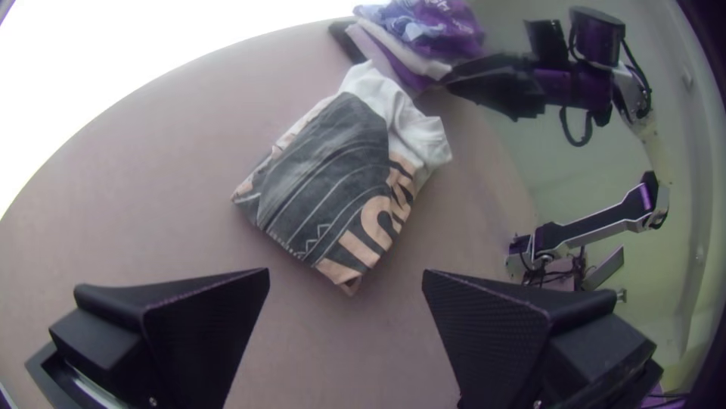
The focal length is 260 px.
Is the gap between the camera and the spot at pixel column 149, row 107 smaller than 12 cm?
no
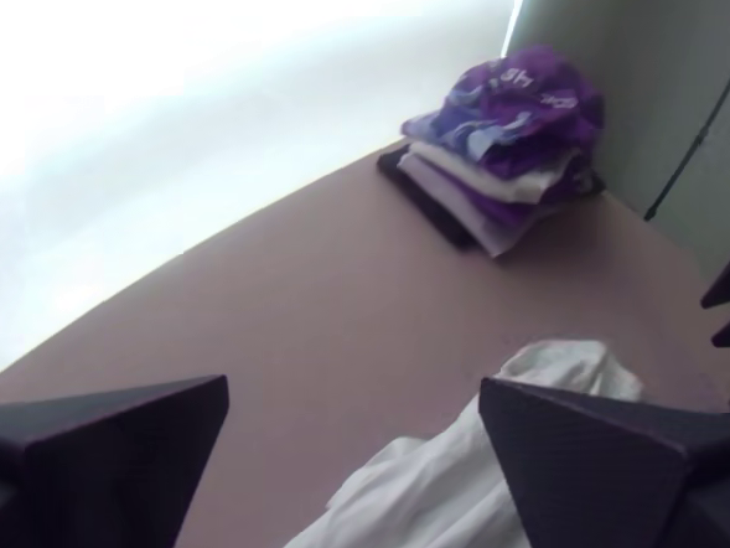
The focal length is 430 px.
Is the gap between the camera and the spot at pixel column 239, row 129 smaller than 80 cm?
yes
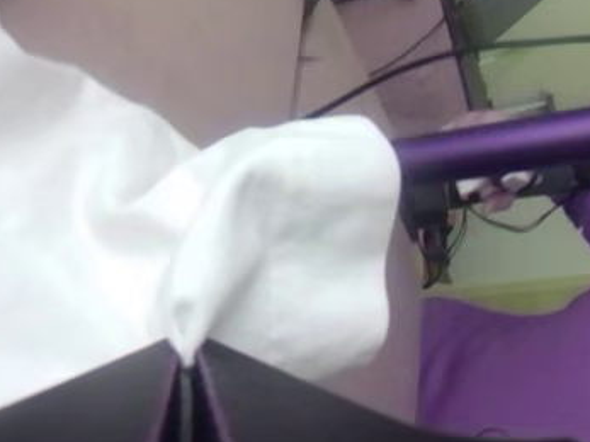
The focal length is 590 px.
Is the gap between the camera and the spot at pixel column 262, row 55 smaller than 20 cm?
no
